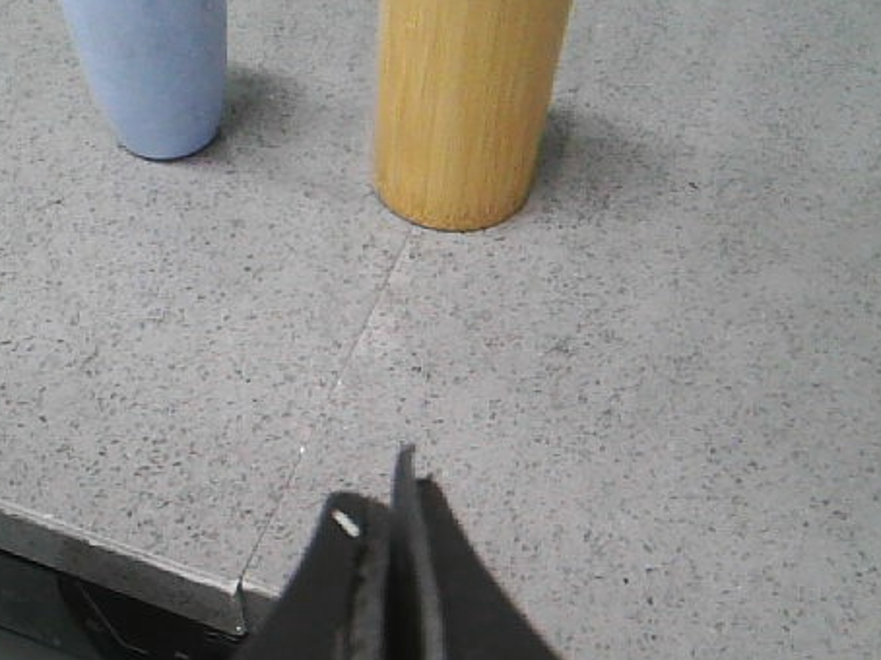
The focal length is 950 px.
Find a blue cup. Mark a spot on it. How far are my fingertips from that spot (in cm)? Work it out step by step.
Where the fingertips would meet: at (392, 562), depth ≈ 11.7 cm
Blue cup: at (152, 35), depth ≈ 41.9 cm
Ahead = object depth − fingertip depth = 41.9 − 11.7 = 30.2 cm
Right of the fingertips ≈ -9.7 cm
Down from the fingertips ≈ -14.7 cm
Distance = √(ahead² + right² + down²) = √(30.2² + (-9.7)² + (-14.7)²) = 35.0 cm
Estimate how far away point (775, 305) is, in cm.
43.1
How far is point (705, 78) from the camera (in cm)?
55.0
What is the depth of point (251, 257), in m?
0.443
